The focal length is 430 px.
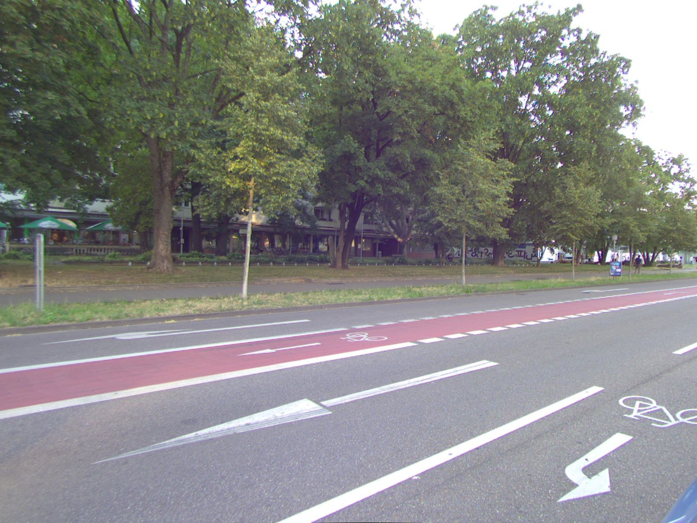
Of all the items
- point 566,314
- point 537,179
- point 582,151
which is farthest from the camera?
point 537,179

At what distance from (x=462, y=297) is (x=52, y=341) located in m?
12.3

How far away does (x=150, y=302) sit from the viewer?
1171cm

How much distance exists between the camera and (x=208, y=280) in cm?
1678

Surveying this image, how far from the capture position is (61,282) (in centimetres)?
1410

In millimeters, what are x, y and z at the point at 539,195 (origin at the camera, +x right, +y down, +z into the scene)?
(12085, -4060, 26812)

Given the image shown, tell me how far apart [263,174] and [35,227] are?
3706 centimetres

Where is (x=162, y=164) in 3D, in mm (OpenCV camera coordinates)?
(-7468, -3760, 17769)

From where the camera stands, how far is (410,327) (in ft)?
29.1

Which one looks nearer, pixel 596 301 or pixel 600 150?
pixel 596 301

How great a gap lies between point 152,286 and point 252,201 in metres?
5.29

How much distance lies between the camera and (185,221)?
168 ft

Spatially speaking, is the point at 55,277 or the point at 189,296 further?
the point at 55,277

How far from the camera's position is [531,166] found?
26230mm

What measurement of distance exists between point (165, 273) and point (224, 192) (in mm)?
6807

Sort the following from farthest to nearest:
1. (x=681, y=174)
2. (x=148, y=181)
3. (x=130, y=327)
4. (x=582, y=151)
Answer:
1. (x=681, y=174)
2. (x=582, y=151)
3. (x=148, y=181)
4. (x=130, y=327)

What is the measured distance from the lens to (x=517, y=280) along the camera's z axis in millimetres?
23397

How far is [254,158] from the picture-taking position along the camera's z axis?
11.0 meters

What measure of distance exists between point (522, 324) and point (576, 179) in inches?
781

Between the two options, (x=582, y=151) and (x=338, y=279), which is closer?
(x=338, y=279)

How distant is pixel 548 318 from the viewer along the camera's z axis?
10317mm

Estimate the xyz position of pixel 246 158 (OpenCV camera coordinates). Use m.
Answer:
(-2.72, -2.65, 11.65)

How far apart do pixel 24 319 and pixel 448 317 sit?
353 inches
